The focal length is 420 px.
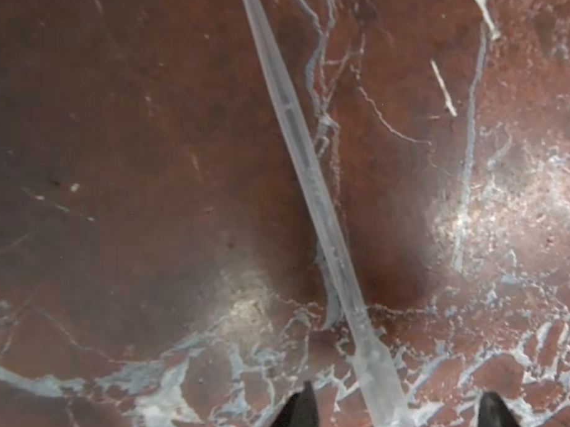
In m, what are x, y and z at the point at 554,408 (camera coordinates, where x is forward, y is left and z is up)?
(0.126, -0.089, -0.062)

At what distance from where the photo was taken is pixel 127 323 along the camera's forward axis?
0.136 meters

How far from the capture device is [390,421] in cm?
13.5

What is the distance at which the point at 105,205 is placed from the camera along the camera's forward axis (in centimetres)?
12.7

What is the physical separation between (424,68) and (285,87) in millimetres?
37

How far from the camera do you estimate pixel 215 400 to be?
5.51 inches

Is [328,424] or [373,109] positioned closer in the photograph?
[373,109]

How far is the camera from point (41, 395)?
14.6 cm

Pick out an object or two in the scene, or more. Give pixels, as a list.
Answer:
- clear pipette (311,169)

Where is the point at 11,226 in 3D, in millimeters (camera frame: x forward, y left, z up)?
(133, 68, -2)

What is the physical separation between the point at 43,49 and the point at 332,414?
12.3cm

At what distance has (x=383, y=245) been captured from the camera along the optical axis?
119 mm

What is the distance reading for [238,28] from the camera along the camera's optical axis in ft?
0.359

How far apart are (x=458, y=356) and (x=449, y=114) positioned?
71 millimetres

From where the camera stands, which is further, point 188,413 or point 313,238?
point 188,413

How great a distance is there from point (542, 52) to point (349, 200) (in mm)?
66

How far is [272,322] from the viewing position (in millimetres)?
130

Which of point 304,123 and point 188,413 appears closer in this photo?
point 304,123
